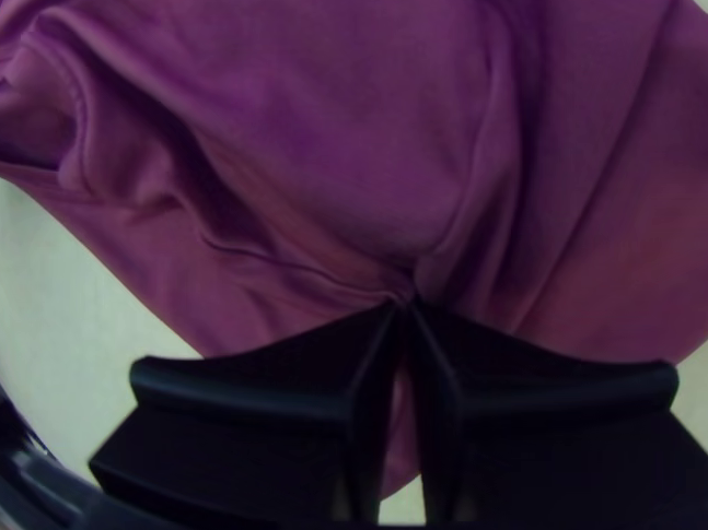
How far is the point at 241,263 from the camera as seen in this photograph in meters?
0.127

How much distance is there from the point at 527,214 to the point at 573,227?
0.015 m

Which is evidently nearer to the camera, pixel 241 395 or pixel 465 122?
pixel 241 395

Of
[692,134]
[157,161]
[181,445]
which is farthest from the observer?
[157,161]

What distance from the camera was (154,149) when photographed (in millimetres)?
126

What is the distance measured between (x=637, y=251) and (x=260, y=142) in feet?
0.405

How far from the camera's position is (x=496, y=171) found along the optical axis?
91 millimetres

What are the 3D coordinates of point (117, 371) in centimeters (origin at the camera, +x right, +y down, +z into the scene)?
(-13.3, 6.3, 17.4)

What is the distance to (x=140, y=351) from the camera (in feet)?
0.532

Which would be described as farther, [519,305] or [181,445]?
[519,305]

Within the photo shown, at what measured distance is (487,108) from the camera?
0.289ft

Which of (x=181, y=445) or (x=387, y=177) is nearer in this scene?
(x=181, y=445)

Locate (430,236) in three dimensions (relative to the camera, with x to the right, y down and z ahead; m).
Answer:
(0.020, -0.008, 0.099)

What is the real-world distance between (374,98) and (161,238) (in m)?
0.099

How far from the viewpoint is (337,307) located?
0.385 feet

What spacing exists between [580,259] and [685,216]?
0.144ft

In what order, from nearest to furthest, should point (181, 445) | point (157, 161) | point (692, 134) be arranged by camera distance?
point (181, 445)
point (692, 134)
point (157, 161)

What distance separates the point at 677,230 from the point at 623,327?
0.039 meters

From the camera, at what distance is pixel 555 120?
8.7 cm

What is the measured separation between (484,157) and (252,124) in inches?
2.66

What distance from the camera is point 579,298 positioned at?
104 mm

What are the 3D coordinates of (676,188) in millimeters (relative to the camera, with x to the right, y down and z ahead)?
(104, -21, 87)

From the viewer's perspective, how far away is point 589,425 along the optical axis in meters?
0.037
